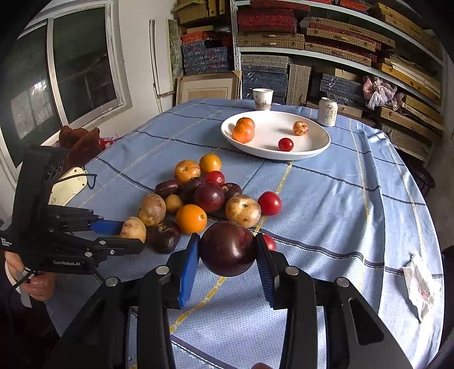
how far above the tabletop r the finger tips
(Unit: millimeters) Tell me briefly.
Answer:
The drop is 69 mm.
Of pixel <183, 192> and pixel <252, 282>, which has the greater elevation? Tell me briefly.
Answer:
It's pixel <183, 192>.
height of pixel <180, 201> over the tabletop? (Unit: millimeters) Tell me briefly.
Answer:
Its height is 17 mm.
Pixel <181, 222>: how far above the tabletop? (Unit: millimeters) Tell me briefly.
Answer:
Its height is 25 mm.
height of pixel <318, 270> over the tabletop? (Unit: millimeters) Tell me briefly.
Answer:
It's 0 mm up.
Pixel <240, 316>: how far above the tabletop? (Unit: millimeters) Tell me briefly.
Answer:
It's 15 mm up.
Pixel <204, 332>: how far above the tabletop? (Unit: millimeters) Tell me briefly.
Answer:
It's 21 mm up.
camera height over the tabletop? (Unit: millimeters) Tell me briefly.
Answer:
It's 184 mm up.
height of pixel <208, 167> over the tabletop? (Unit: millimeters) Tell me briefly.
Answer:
It's 23 mm up.
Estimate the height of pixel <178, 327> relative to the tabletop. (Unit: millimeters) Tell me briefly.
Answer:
Its height is 26 mm.
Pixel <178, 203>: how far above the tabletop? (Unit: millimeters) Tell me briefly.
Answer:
It's 17 mm up.
